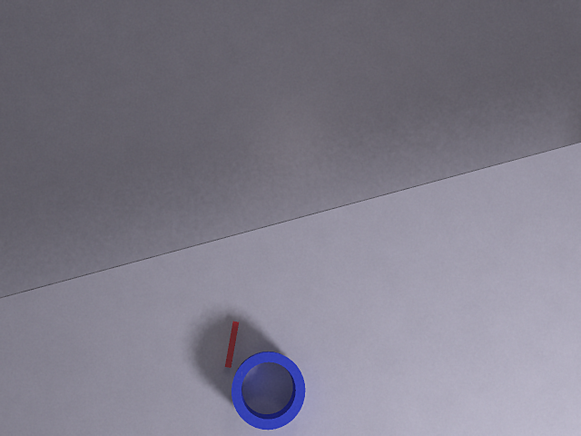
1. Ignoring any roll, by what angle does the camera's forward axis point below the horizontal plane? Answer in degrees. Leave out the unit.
76
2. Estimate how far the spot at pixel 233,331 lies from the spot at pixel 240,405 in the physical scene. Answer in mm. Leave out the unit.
109
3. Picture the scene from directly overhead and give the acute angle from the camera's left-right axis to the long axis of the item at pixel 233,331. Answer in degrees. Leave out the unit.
81
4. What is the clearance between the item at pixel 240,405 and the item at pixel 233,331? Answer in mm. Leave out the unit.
10
